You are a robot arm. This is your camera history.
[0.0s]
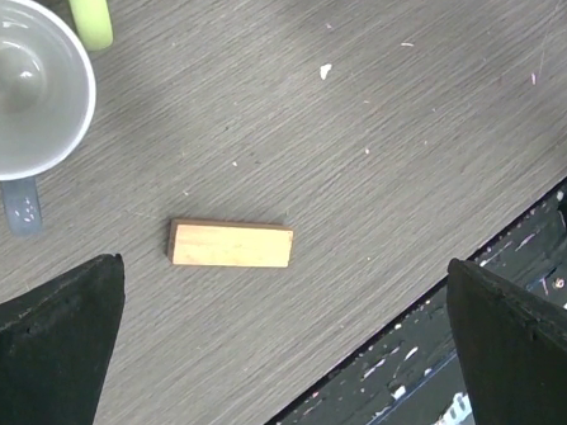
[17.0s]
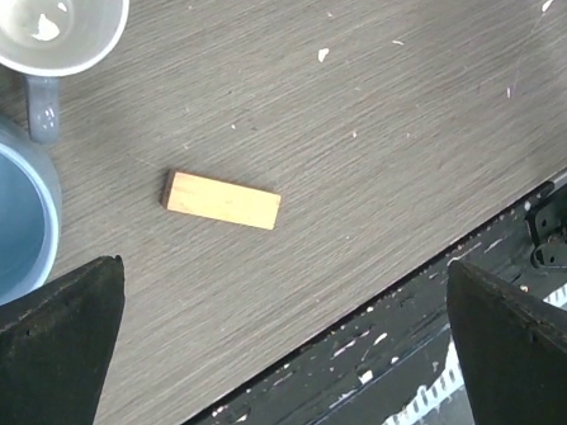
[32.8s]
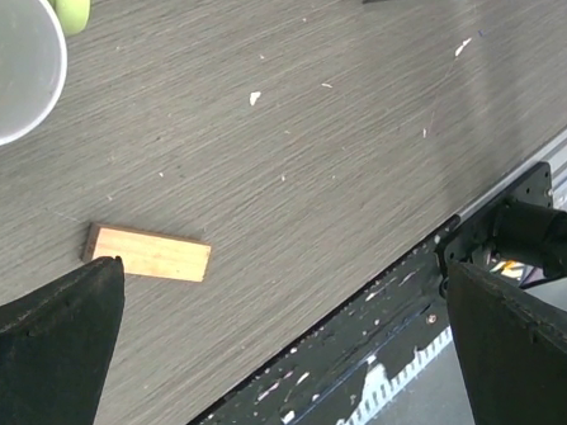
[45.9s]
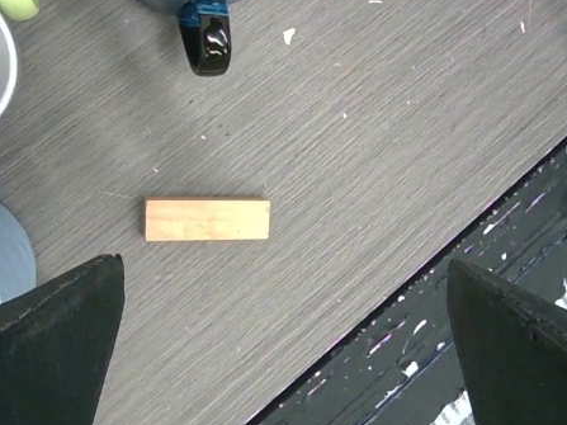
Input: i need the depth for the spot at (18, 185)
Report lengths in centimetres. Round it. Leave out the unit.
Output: 30
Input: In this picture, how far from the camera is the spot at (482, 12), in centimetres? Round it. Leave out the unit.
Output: 38
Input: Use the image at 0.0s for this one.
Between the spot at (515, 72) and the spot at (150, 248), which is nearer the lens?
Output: spot at (150, 248)
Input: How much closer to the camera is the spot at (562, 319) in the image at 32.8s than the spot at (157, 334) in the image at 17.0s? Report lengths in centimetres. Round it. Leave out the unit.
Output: 27
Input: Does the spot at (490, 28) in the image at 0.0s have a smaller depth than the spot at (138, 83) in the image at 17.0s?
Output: nope
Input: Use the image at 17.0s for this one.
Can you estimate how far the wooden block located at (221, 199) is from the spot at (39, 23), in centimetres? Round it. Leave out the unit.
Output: 14
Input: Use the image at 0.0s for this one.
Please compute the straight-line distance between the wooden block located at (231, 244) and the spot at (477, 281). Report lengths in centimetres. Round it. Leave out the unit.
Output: 22
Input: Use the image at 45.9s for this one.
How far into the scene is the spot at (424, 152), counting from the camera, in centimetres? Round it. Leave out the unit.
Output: 39
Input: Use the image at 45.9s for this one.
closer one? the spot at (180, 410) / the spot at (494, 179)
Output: spot at (180, 410)
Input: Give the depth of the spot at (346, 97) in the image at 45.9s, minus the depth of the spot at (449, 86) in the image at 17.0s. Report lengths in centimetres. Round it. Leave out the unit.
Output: -7
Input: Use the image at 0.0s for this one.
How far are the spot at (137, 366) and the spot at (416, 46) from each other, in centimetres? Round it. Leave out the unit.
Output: 28
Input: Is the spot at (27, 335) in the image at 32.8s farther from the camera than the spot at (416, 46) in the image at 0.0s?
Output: nope
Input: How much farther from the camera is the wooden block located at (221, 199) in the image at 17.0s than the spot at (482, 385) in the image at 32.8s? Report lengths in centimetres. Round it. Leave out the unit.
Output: 23
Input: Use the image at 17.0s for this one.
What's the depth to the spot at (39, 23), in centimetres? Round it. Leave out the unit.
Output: 29
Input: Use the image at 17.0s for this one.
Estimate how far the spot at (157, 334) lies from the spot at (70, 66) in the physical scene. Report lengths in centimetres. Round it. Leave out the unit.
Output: 20
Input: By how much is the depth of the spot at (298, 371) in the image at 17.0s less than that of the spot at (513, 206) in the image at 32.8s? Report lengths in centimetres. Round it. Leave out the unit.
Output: 14
